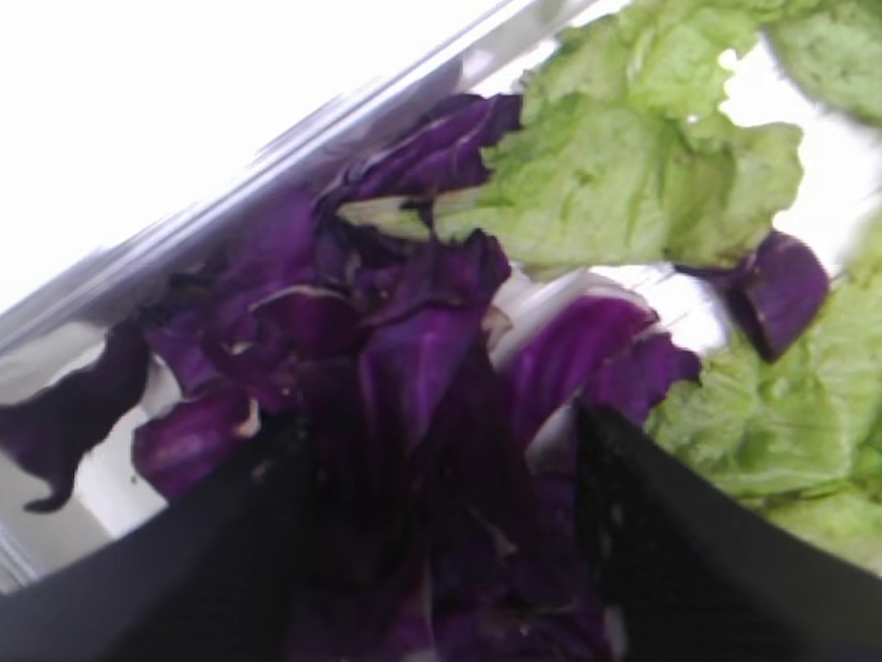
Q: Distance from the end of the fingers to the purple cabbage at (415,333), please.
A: 24 millimeters
